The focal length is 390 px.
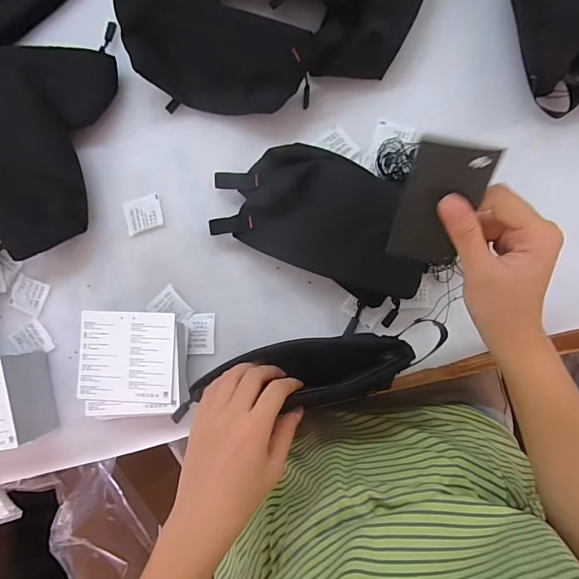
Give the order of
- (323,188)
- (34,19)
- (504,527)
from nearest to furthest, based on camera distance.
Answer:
1. (504,527)
2. (323,188)
3. (34,19)

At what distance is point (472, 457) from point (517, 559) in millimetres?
112

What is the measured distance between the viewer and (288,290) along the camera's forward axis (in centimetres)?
42.6

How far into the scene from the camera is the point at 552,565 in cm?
22.3

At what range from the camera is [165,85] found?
44.2 centimetres

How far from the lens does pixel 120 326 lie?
40.3cm

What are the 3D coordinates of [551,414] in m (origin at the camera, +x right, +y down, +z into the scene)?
(0.194, 0.093, 0.280)

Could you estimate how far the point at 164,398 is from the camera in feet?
1.27

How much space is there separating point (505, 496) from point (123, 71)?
22.96 inches

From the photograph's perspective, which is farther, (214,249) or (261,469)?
(214,249)

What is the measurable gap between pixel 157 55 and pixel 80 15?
126 mm

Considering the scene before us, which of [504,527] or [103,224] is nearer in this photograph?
[504,527]

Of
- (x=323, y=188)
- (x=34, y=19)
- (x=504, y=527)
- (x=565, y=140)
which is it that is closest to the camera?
(x=504, y=527)

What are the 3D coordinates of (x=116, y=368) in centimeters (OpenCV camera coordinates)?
(-17.5, 8.1, 39.9)

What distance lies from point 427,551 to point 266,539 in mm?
149

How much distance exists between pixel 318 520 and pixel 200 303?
0.24m

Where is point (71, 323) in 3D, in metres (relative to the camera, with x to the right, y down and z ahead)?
(-0.245, 0.040, 0.448)

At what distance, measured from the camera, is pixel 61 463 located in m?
0.43

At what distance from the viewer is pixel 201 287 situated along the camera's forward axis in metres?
0.43

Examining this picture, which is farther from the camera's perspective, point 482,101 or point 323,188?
point 482,101

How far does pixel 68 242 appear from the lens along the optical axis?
0.45m

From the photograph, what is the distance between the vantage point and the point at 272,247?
405 mm

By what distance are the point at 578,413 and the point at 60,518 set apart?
686 millimetres
